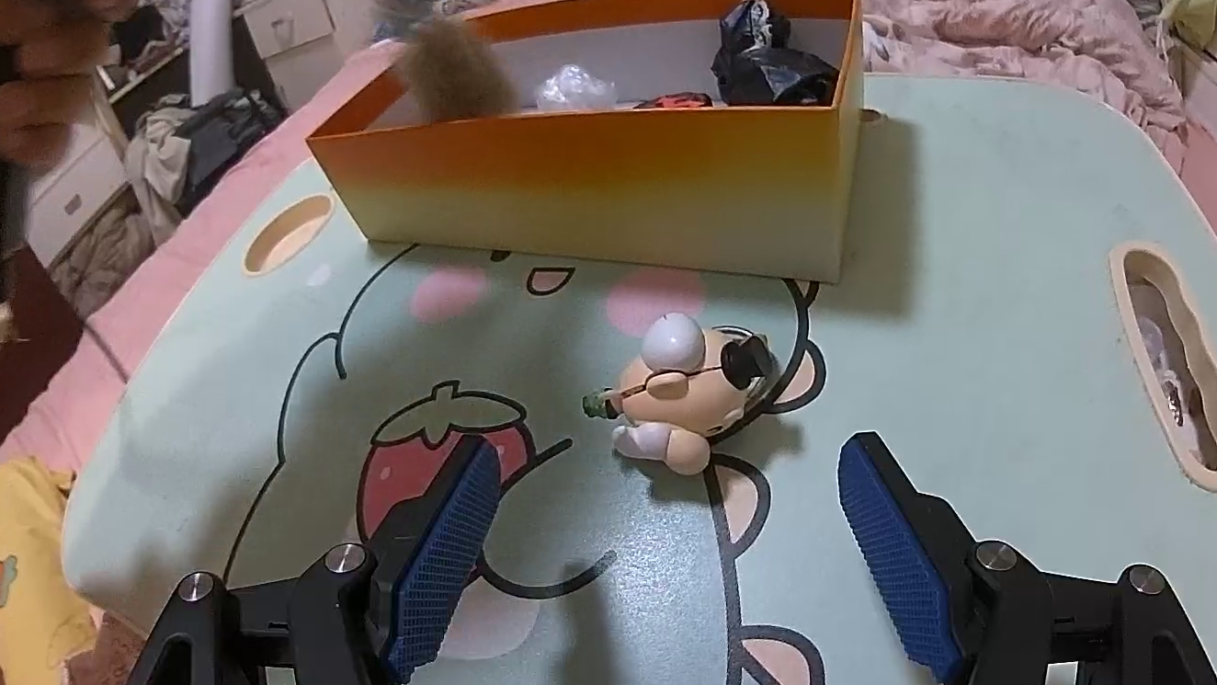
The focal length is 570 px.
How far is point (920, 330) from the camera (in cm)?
17.1
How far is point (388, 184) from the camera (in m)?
0.234
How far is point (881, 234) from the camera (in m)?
0.205
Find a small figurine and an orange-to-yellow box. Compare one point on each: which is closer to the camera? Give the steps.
Small figurine: at (691, 383), depth: about 13.8 cm
Orange-to-yellow box: at (696, 188), depth: about 18.0 cm
Compare the depths: 13.8 < 18.0
Answer: small figurine
